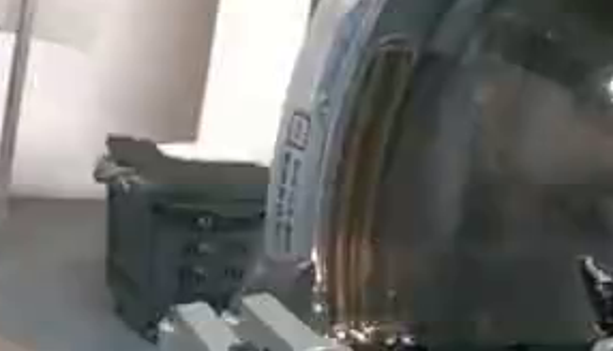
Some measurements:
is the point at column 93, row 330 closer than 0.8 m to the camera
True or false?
false
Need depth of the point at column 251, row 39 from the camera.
2.13 m
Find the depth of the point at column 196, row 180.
1.73 m
